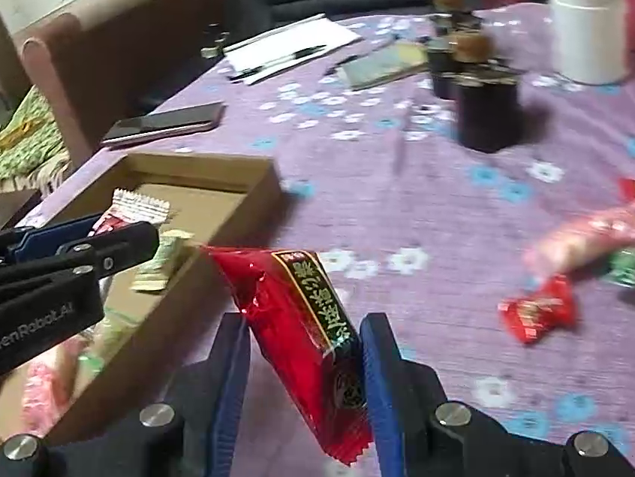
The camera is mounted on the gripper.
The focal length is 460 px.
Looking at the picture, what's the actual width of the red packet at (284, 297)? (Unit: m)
0.023 m
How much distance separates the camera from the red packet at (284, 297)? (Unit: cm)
11.0 cm
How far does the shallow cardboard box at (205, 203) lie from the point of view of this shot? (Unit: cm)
41.2 cm
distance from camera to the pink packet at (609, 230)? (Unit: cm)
22.0 cm
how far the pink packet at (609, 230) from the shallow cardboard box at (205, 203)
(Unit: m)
0.326 m
